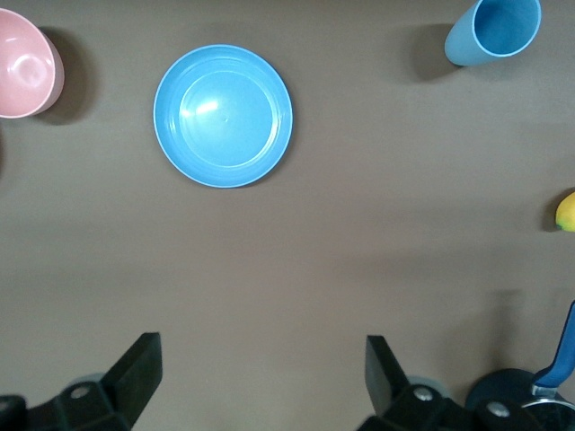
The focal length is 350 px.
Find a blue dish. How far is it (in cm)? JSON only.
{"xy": [222, 105], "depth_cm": 50.8}
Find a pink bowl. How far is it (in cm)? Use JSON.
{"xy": [30, 62], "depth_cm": 49.1}
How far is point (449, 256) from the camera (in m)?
0.560
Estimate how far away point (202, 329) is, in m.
0.587
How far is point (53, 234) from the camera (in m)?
0.555
